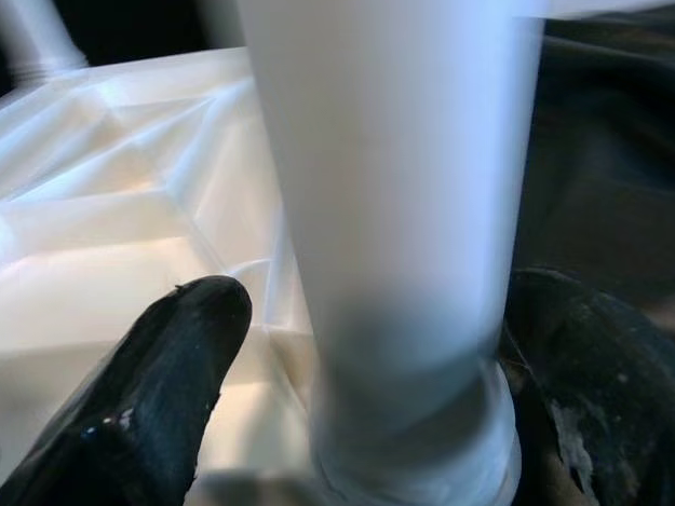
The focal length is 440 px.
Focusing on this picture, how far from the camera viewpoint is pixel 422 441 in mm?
87

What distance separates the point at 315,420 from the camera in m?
0.10

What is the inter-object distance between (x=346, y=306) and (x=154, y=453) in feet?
0.12

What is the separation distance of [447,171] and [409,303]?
0.075ft

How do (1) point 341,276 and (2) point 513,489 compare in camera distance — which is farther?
(2) point 513,489

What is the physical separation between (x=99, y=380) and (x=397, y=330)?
47 mm

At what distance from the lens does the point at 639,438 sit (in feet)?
0.20

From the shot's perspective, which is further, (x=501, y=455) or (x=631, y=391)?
(x=501, y=455)

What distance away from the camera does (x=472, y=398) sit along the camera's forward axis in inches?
3.42

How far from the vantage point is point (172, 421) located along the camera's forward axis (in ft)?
0.22

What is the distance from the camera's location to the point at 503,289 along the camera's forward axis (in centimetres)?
8.1

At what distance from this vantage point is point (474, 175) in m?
0.06

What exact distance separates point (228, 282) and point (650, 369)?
78 mm

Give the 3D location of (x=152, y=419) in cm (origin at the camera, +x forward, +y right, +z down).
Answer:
(6.2, -2.6, 2.3)

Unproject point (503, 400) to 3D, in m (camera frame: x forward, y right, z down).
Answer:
(0.096, 0.037, 0.033)

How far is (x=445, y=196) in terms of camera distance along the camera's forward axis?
0.06 m

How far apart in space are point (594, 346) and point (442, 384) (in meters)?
0.03

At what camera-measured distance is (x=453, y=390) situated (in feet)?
0.27

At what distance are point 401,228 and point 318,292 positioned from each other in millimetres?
24

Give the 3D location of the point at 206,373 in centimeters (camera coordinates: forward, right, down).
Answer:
(7.6, -2.3, 2.1)

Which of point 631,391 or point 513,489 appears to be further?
point 513,489
